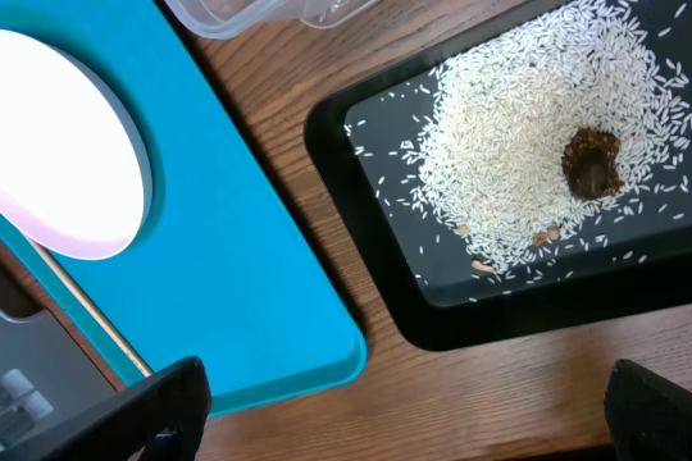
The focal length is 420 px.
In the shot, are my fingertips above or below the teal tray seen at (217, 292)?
Below
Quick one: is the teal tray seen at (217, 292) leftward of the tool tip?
Yes
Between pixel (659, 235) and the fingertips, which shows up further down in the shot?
The fingertips
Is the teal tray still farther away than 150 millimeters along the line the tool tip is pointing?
Yes
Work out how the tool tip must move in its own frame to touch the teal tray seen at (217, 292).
Left by 174 millimeters, down by 140 millimeters and forward by 249 millimeters
